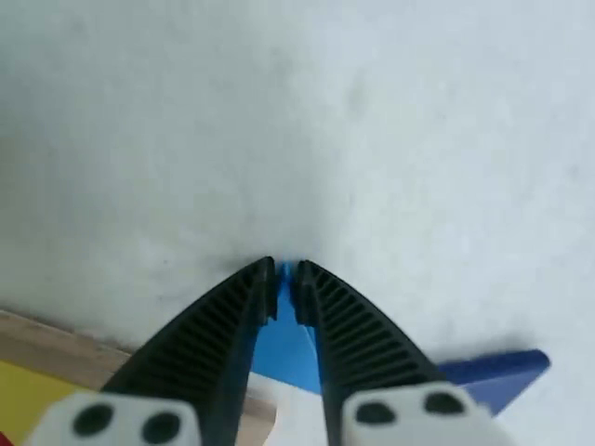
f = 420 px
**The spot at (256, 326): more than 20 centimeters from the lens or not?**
No

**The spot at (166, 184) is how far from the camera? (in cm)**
12.4

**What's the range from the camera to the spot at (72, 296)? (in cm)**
13.7

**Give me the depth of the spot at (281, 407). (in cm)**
15.7

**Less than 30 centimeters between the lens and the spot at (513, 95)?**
Yes

